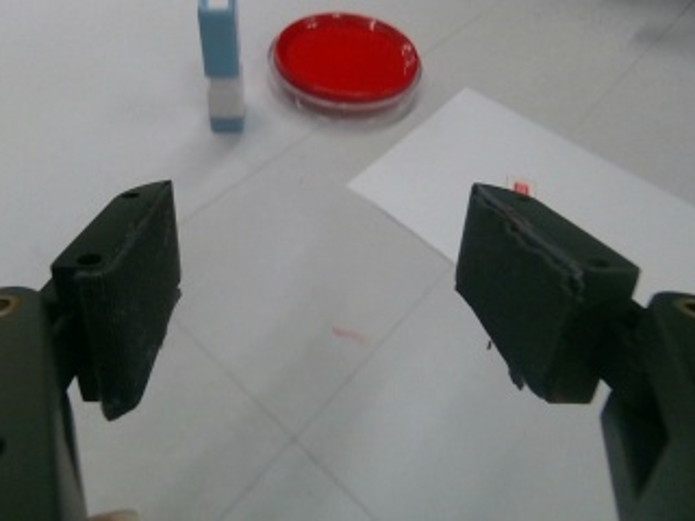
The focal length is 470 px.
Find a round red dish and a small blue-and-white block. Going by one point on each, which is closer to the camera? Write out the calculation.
Round red dish: at (346, 59), depth ≈ 24.3 cm
Small blue-and-white block: at (220, 68), depth ≈ 19.5 cm
Comparison: 19.5 < 24.3
Answer: small blue-and-white block
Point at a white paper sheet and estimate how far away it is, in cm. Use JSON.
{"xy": [589, 205], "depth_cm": 20.9}
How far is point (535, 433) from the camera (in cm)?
15.0
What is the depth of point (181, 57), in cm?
25.8
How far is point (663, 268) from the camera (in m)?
0.190
